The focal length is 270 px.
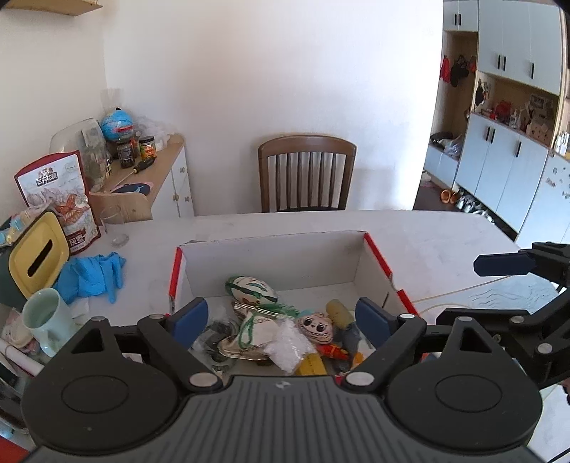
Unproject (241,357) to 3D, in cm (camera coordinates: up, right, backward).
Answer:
(-14.1, -4.8, -28.6)

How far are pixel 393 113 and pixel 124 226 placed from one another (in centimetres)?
125.2

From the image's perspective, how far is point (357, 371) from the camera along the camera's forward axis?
6.1 cm

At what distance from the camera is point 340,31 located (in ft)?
2.883

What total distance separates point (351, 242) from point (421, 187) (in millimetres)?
2711

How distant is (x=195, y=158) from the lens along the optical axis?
1133 mm

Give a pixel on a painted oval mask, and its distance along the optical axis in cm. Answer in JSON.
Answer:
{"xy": [251, 289], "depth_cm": 35.4}

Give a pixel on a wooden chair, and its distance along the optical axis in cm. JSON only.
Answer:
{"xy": [306, 171], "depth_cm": 120.8}

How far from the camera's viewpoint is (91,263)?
1.276ft

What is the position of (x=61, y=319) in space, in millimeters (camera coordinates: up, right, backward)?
(-122, -326, -279)

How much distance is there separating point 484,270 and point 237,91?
1095 mm

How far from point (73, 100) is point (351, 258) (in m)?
0.998

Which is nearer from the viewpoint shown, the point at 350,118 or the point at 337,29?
the point at 337,29

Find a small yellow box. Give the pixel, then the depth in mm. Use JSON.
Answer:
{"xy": [311, 367], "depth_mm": 290}

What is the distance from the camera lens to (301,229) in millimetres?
577

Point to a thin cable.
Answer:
(463, 289)

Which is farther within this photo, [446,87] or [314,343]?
[446,87]

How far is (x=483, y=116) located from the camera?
5.881ft

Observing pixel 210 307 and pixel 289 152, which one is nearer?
pixel 210 307

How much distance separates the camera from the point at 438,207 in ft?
7.485

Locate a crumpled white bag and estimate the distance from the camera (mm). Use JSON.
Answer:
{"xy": [288, 345], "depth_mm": 290}

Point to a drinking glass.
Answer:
(114,224)

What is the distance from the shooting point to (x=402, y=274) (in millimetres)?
467
